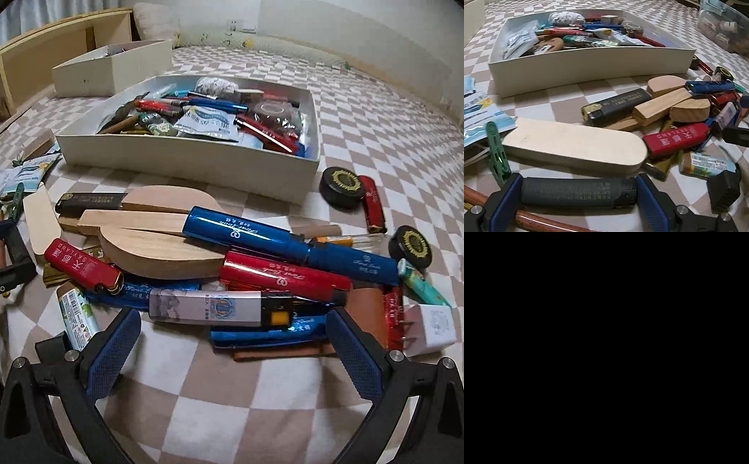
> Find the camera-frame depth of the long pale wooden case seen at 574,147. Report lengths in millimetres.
122 mm
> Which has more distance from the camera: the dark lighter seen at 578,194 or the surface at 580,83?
The surface at 580,83
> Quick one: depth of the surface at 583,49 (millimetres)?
174 mm
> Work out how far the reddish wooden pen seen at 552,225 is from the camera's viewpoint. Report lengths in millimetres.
81 mm
